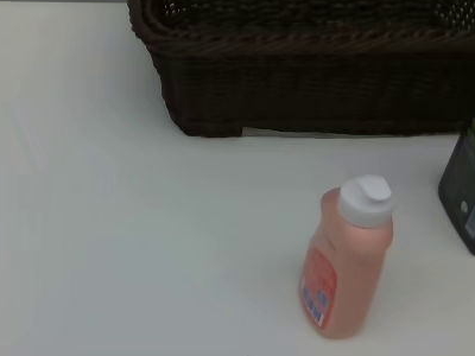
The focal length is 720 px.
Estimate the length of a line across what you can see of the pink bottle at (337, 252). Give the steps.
True size ≈ 4.6 cm
Opposite edges: (309, 245), (383, 265)
Size in pixels = √((383 - 309)² + (265 - 245)²) = 77 px
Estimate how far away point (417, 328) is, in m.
0.45
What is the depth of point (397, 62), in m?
0.49
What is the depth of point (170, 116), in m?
0.57
